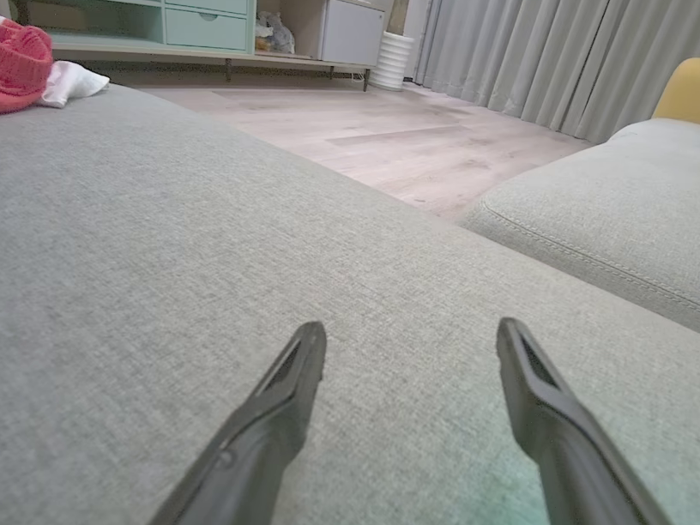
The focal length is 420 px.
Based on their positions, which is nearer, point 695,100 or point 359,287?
point 359,287

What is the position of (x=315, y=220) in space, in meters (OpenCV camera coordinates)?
(-0.017, -0.021, 0.217)

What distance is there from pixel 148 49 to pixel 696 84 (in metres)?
2.53

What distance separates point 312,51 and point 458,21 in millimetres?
1545

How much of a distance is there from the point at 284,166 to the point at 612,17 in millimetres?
3430

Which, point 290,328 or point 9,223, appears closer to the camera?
point 290,328

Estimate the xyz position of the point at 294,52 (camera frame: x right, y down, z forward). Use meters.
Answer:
(-0.309, -1.207, 2.601)

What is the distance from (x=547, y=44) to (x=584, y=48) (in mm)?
266

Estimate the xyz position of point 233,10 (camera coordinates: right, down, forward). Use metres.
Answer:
(-0.511, -1.122, 2.049)

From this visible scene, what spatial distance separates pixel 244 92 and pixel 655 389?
7.772 ft

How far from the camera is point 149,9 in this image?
6.200 feet

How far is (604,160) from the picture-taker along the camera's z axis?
0.61 metres

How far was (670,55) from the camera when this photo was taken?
257.9cm

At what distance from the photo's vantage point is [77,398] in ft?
0.34

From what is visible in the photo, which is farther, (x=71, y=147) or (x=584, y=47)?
(x=584, y=47)

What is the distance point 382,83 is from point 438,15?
0.92 metres

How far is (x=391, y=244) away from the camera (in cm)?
20.6

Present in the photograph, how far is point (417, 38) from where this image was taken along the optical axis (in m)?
3.60

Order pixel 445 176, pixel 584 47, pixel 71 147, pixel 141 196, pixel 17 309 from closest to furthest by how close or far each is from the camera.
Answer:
1. pixel 17 309
2. pixel 141 196
3. pixel 71 147
4. pixel 445 176
5. pixel 584 47

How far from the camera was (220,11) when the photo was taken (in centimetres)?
200.7

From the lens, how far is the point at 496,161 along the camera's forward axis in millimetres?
1957

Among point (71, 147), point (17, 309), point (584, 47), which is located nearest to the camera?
point (17, 309)

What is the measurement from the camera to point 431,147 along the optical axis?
1.97 meters
